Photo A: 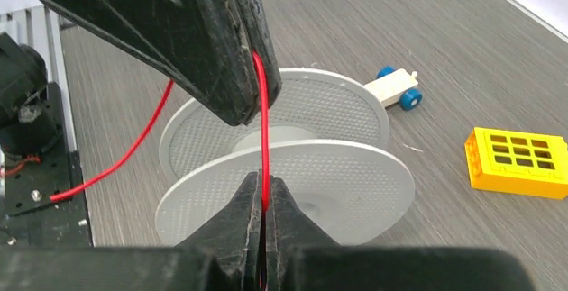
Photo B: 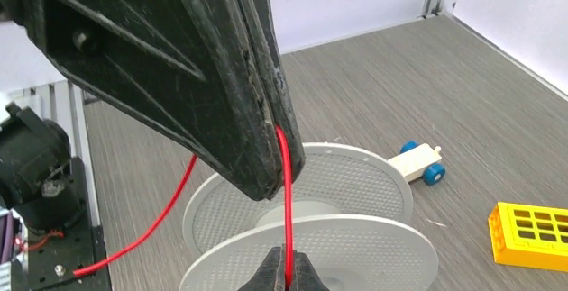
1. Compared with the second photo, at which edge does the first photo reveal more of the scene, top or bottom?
bottom
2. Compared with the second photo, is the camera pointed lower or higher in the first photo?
lower
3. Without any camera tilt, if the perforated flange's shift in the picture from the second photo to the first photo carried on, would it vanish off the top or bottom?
top
